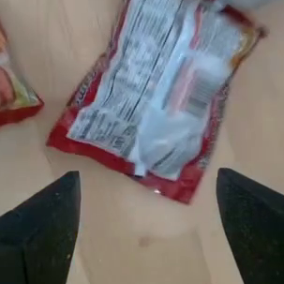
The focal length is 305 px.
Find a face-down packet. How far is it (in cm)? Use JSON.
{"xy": [166, 83], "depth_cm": 22.0}
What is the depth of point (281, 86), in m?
0.260
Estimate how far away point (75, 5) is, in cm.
22.3
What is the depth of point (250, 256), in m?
0.085
